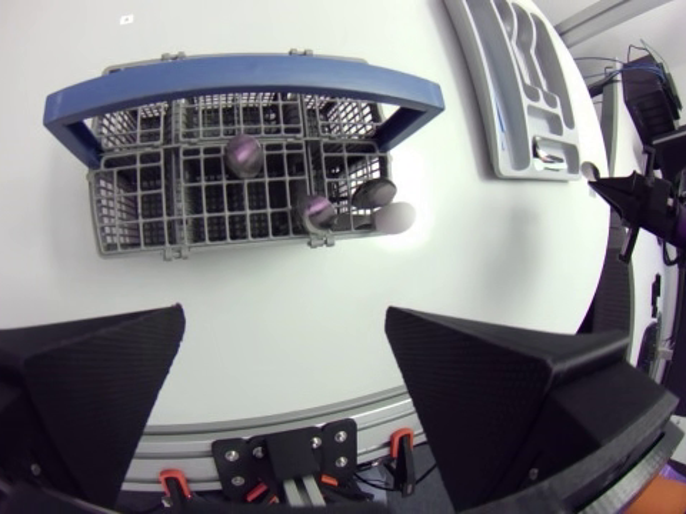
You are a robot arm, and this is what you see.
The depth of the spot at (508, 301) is 46.3 cm.
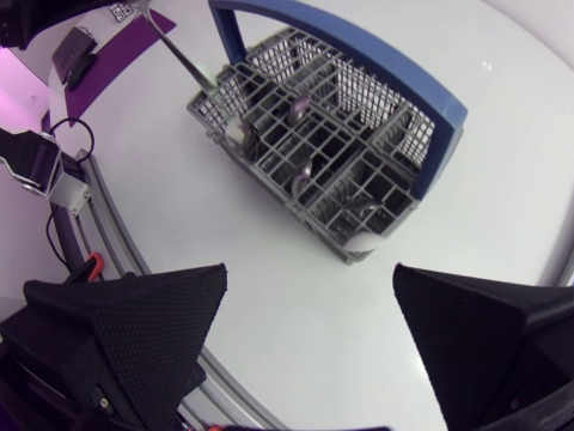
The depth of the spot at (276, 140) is 22.0 cm.
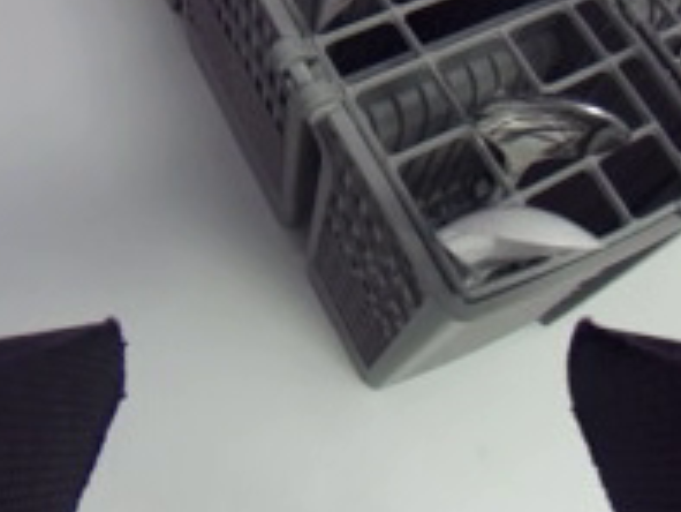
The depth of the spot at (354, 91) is 15.4 cm.
